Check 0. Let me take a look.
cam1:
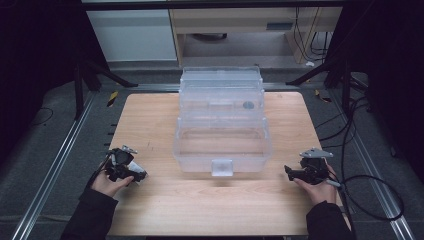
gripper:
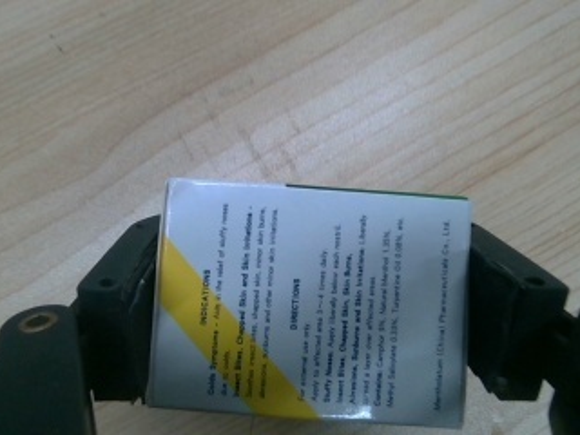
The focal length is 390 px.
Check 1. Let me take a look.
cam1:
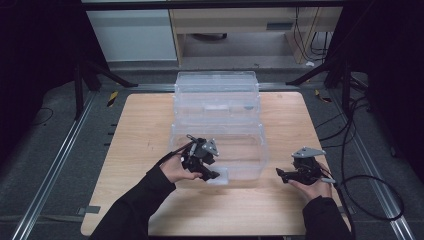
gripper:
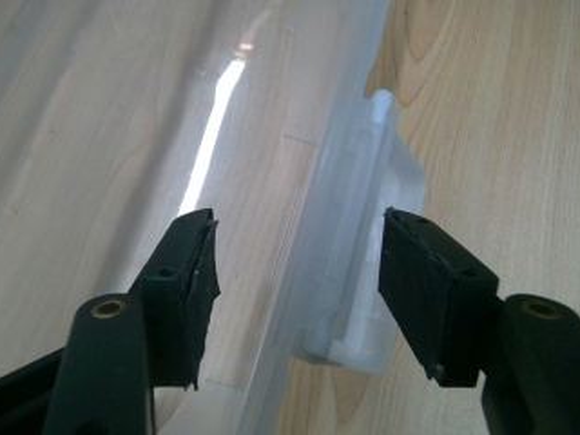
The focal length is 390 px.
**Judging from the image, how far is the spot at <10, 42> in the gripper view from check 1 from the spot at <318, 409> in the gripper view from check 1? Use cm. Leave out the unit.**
24.0

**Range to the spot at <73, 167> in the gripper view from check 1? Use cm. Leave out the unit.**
18.4

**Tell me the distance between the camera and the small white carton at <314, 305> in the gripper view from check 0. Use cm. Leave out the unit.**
7.9

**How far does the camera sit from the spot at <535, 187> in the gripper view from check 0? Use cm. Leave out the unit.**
13.3

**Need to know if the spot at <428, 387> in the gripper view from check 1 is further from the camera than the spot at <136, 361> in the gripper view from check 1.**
Yes

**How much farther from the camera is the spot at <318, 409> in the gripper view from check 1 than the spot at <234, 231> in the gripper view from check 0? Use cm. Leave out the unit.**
8.8

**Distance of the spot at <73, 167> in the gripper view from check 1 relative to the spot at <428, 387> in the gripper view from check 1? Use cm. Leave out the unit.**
19.3

